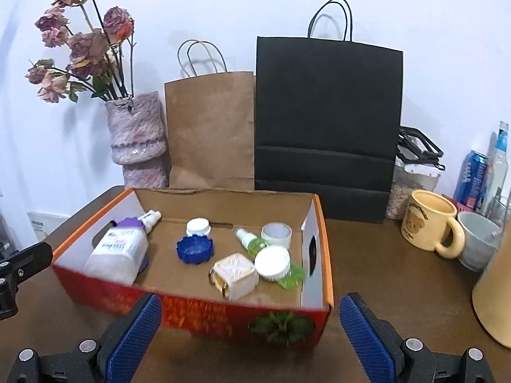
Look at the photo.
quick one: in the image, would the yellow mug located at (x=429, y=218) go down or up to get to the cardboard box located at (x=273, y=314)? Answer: Down.
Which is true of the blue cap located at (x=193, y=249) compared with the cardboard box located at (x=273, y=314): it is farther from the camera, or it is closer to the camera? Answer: Farther.
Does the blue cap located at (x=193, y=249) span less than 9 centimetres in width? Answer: Yes.
